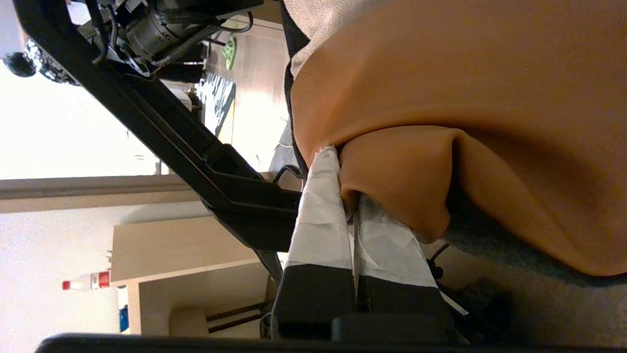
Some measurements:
**Question:** The point at 198,20 vs the point at 477,313, which is nearer the lens?
**Answer:** The point at 198,20.

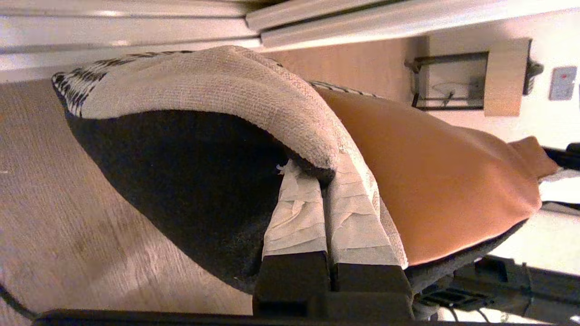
**Question:** The point at 109,288 vs the point at 42,42, which is nearer the lens?
**Answer:** The point at 42,42.

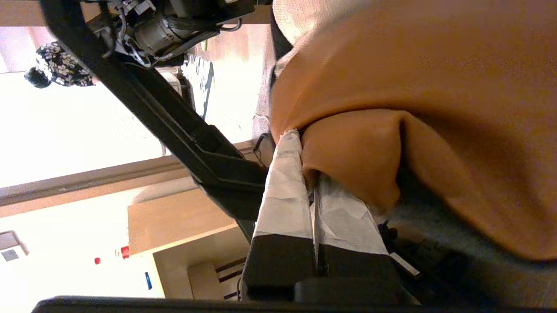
**Question:** The point at 442,257 vs the point at 200,23, which is nearer the lens?
**Answer:** The point at 200,23.

